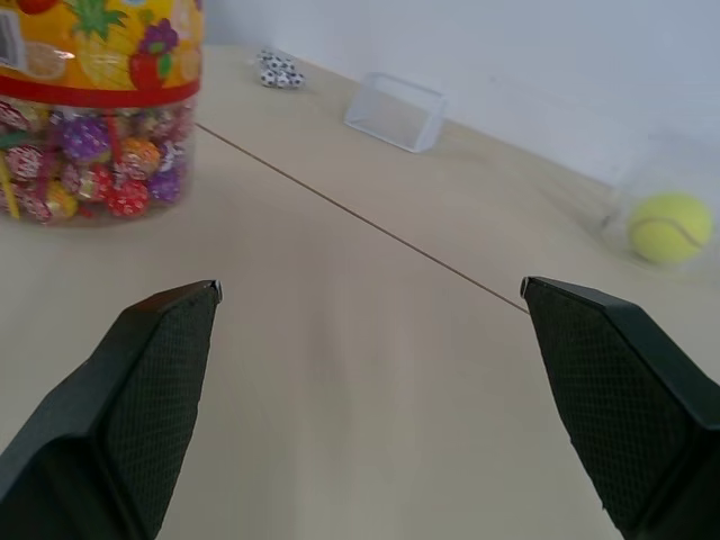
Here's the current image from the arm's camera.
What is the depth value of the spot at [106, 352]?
Around 6.5 cm.

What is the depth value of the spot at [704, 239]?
Around 38.6 cm.

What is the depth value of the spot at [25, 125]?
Around 22.4 cm.

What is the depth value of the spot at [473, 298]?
Around 29.6 cm.

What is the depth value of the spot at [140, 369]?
Around 6.4 cm.

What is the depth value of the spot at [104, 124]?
Around 23.8 cm.

